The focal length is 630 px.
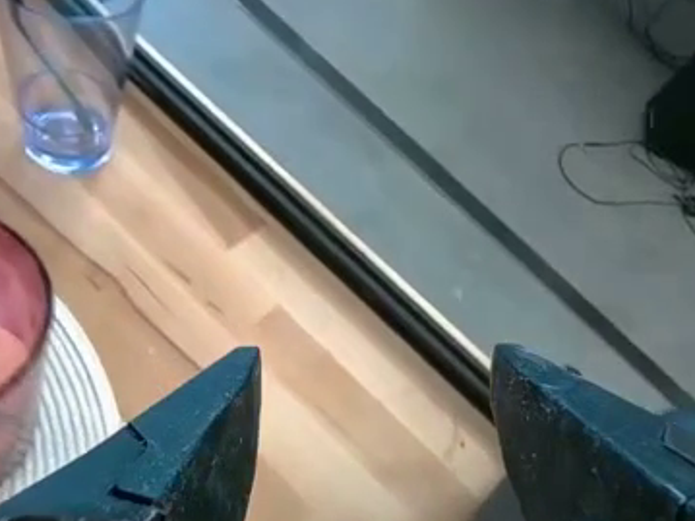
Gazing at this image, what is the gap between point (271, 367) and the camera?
43.8cm

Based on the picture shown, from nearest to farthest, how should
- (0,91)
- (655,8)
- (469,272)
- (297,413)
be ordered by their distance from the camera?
(297,413), (0,91), (469,272), (655,8)

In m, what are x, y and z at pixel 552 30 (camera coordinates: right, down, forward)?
(0.783, -0.881, 2.455)

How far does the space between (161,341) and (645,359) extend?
1.619 meters

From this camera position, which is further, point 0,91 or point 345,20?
point 345,20

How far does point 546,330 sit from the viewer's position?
1.666 metres

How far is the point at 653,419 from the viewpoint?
3.19 inches

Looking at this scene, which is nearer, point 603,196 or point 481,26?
point 603,196

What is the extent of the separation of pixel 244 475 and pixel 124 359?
1.122 feet

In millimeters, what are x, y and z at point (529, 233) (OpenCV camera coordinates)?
(519, -77, 1831)

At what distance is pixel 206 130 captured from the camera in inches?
20.15

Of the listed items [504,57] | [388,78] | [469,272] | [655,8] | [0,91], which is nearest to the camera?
[0,91]

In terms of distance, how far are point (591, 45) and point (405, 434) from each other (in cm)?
242.0

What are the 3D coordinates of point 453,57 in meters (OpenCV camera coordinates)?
(0.357, -0.684, 2.157)

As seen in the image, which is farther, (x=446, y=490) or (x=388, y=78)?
(x=388, y=78)

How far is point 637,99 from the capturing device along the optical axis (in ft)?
7.831

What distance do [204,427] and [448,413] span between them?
412 millimetres

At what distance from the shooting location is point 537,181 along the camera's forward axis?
1.963m

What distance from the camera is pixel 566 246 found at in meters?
1.854

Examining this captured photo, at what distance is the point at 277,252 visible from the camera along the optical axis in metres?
0.488

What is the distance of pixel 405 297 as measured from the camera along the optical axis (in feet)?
1.602

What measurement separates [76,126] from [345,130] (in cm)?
143.2

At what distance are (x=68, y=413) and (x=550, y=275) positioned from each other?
1577mm
